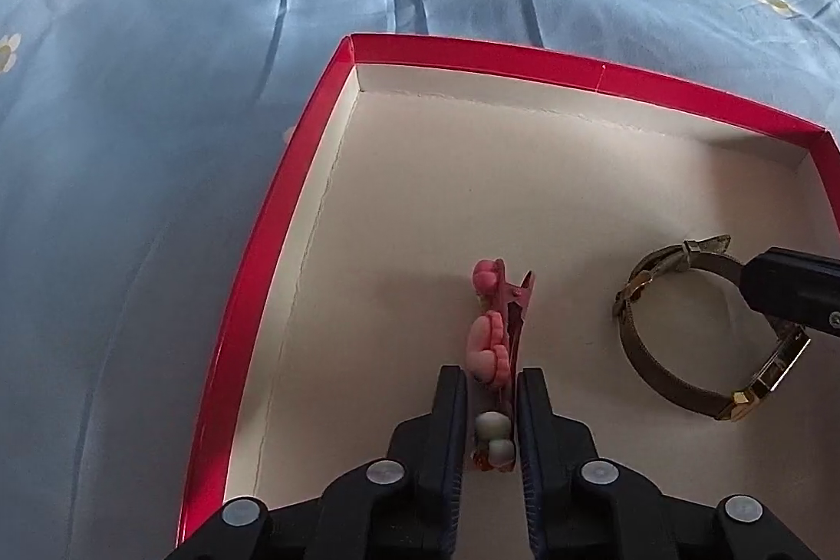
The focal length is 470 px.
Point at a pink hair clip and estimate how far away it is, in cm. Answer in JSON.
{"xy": [492, 351], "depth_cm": 12.0}
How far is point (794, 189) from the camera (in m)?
0.176
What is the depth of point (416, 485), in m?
0.076
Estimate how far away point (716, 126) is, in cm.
17.6
